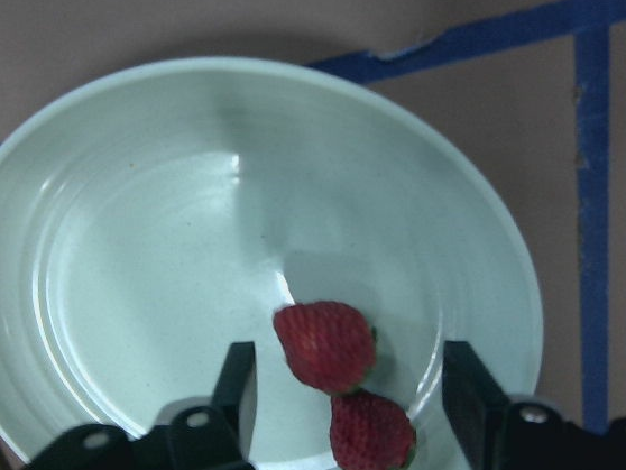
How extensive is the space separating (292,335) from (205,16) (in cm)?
12.0

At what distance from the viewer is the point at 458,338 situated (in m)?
0.20

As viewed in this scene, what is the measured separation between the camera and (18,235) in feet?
0.64

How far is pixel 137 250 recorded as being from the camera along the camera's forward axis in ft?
0.67

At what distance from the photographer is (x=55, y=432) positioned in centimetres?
21.8

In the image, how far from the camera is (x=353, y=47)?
0.19 metres

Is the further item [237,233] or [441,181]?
[237,233]

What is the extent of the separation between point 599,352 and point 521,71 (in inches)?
4.88

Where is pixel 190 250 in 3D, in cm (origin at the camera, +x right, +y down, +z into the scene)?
(-4.7, 0.6, 20.3)

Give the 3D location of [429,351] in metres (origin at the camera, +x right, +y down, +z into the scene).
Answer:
(0.047, 0.047, 0.211)

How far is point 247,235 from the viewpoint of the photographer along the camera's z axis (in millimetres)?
201

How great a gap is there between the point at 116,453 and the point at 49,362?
13.7cm

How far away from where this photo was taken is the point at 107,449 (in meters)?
0.10

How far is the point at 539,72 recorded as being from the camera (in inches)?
7.37

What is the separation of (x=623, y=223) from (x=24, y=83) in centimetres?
23.6

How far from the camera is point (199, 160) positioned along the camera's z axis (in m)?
0.19

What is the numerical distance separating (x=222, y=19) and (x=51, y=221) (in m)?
0.10

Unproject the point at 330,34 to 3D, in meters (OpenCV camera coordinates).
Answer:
(0.006, -0.071, 0.187)

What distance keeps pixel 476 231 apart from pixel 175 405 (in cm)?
11.6
